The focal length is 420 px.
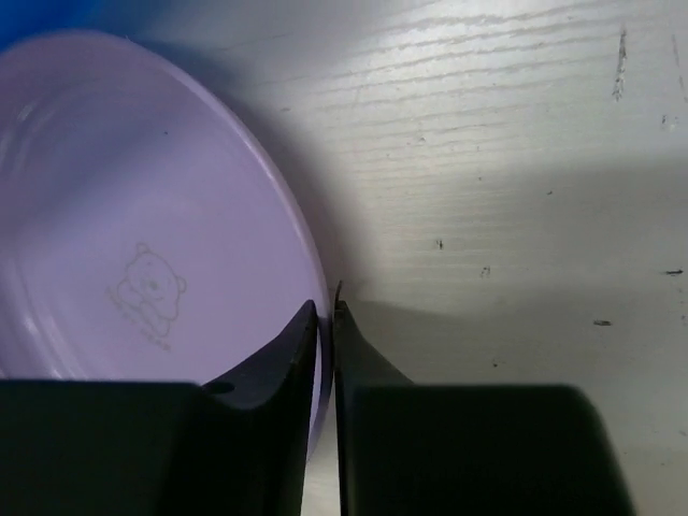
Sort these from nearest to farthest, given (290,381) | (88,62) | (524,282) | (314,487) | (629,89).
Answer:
(290,381) < (629,89) < (524,282) < (88,62) < (314,487)

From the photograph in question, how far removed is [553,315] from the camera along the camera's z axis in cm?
12.5

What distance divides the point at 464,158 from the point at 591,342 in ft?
0.215

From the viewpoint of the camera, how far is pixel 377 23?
12.1 cm

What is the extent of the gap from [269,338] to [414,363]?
5.5cm

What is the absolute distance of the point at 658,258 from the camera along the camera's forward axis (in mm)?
110

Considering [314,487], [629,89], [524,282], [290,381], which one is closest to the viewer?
[290,381]

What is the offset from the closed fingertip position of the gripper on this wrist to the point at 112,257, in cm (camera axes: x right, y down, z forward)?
(-9.5, -2.0, 3.3)

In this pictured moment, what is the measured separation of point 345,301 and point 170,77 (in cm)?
9.7

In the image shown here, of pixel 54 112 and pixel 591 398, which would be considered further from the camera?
pixel 54 112

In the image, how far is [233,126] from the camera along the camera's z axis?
5.60 inches

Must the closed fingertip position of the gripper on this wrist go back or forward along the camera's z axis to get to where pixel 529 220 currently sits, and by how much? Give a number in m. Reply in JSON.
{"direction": "back", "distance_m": 0.029}

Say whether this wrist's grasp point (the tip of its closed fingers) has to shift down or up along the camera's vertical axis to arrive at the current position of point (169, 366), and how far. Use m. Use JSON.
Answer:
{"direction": "down", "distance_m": 0.029}

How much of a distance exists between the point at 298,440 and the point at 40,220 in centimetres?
17.5

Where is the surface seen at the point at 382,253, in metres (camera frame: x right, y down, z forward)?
(0.013, -0.004, 0.141)

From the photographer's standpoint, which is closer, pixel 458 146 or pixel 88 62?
pixel 458 146

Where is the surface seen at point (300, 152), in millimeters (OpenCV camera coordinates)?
(-15, -38, 142)

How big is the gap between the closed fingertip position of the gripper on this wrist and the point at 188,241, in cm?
6.1

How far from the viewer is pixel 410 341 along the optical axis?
14.6cm

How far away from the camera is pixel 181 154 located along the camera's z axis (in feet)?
0.497

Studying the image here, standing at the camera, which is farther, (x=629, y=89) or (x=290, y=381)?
(x=629, y=89)

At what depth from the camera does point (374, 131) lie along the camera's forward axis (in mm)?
130

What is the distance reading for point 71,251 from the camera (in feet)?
0.626

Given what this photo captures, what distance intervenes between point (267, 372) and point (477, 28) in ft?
0.338

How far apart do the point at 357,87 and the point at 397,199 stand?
0.119 feet

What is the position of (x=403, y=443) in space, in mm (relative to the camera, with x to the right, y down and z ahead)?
(4, 13, 31)

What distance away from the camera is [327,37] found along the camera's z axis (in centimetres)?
12.8
